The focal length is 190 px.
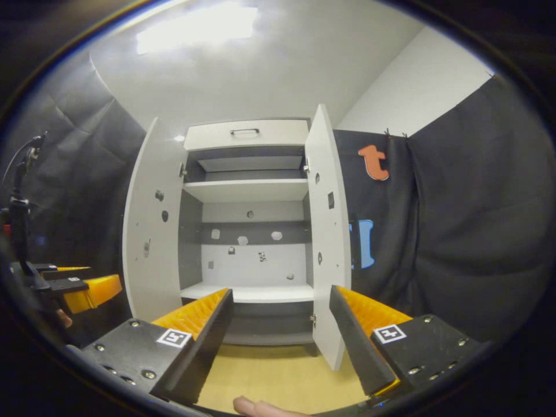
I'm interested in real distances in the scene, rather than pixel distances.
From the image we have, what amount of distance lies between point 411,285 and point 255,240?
3.497 feet

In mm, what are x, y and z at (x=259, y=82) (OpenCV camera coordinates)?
(-240, -1814, 1830)

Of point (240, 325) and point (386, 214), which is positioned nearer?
point (240, 325)

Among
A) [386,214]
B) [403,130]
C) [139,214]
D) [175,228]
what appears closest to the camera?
[139,214]

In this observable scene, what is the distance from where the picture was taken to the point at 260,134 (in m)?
0.666

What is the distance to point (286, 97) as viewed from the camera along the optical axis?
7.054 ft

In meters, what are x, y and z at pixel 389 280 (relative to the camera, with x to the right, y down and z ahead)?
(0.689, 0.500, 0.913)

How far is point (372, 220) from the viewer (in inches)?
38.80

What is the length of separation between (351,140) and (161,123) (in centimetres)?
113.0

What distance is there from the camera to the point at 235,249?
85.2 centimetres

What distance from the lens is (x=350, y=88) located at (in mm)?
1970

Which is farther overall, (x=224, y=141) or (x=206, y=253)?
(x=206, y=253)

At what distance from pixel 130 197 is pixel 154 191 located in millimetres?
111

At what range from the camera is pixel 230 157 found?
76.3 cm

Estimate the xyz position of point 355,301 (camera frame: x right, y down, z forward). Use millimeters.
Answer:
(60, 80, 116)

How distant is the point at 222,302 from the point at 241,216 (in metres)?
0.773

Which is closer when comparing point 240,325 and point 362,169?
point 240,325

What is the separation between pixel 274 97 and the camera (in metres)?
2.123

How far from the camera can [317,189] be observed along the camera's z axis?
54.2cm

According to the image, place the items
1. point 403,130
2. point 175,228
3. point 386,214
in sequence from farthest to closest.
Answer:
1. point 403,130
2. point 386,214
3. point 175,228

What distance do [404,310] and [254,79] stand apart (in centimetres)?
299.6

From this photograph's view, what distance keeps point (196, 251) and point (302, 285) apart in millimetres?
510

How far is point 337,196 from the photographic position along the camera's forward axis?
380 millimetres
